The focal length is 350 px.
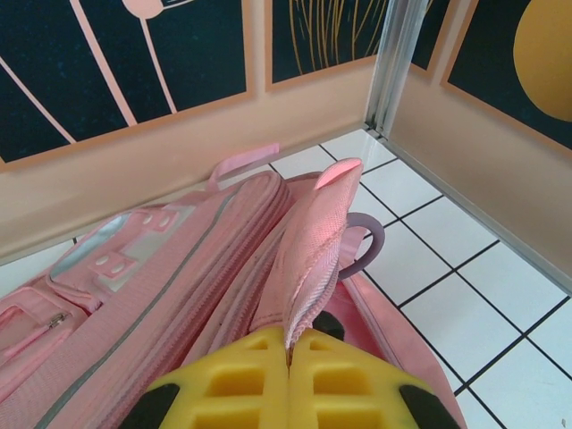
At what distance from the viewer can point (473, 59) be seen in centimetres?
50.3

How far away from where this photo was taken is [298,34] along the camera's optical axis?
0.491 m

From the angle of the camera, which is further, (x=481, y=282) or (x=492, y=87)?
(x=492, y=87)

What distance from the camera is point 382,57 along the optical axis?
0.600 meters

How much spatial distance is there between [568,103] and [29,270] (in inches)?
27.16

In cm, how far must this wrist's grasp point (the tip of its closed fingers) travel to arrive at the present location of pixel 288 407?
3.5

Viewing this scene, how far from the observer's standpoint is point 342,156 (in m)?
0.590

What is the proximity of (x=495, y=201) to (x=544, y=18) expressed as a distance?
0.815 ft

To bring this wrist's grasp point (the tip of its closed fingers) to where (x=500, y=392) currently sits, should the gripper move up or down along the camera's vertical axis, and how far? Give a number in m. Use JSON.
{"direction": "down", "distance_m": 0.143}

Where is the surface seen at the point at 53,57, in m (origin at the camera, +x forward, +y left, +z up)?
(0.353, 0.233, 0.160)

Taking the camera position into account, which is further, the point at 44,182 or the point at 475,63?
the point at 475,63

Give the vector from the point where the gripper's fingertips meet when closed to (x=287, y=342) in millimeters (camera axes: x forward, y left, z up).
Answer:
(-12, 1, 5)

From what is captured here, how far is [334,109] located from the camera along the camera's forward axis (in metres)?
0.628

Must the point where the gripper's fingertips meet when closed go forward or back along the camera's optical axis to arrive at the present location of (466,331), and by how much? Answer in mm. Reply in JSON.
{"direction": "forward", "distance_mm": 301}

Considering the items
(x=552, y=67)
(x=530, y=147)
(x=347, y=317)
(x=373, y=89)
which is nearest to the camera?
(x=347, y=317)

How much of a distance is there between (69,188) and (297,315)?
463mm

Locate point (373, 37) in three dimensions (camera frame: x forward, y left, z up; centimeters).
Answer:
(57.0, -14.4, 29.0)

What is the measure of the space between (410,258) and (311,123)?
0.295 metres

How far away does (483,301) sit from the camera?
41.9 cm

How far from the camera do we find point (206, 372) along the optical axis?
0.227ft

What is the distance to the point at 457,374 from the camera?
36.3 centimetres

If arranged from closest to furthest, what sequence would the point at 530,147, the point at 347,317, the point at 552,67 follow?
the point at 347,317
the point at 552,67
the point at 530,147

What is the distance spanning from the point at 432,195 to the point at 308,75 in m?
0.264

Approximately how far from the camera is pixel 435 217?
19.89 inches

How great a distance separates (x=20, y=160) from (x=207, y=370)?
44.5 cm

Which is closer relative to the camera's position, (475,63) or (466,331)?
(466,331)

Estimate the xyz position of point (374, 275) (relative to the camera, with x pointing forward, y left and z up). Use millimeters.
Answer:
(439, -111, -73)
